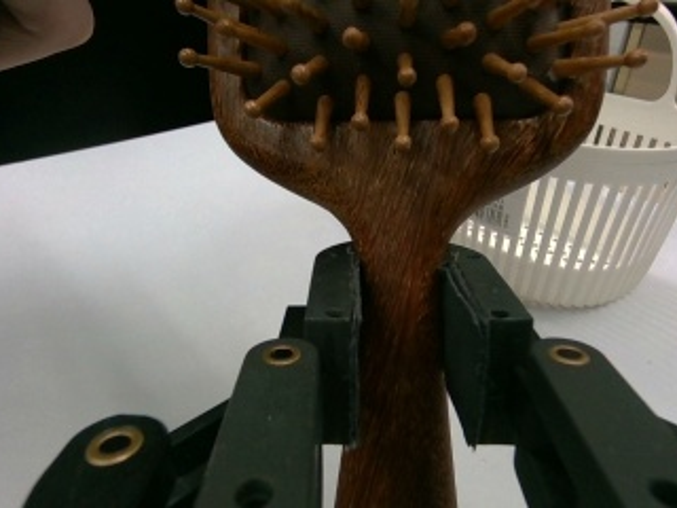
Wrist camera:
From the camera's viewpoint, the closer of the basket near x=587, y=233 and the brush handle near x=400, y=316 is the brush handle.
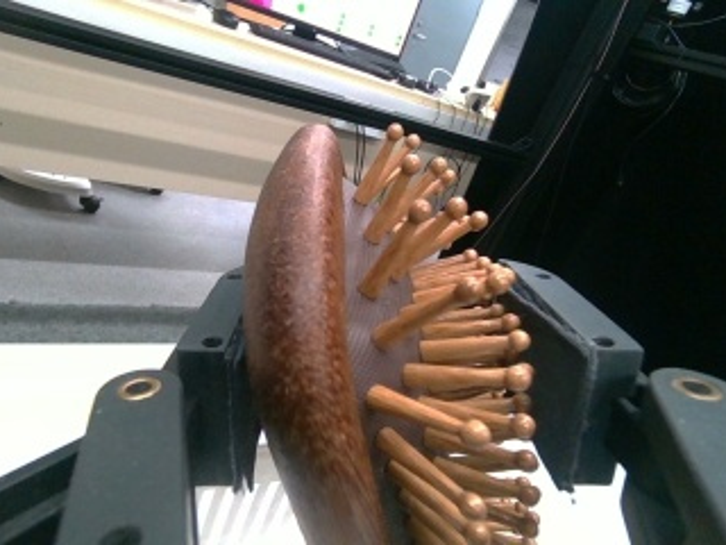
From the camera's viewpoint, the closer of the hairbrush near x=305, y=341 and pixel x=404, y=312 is the hairbrush near x=305, y=341.
